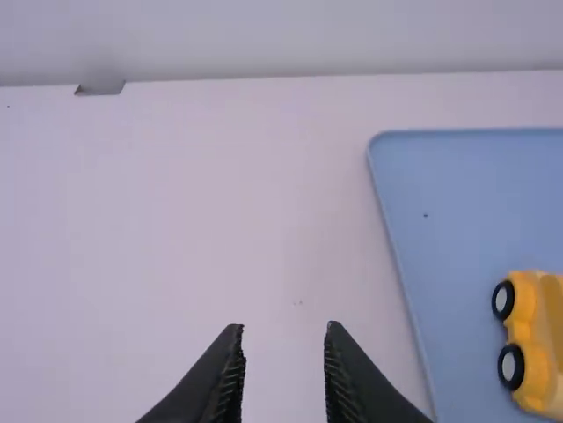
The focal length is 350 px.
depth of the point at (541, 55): 49.7 cm
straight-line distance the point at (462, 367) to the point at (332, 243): 13.3 cm
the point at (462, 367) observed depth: 23.5 cm
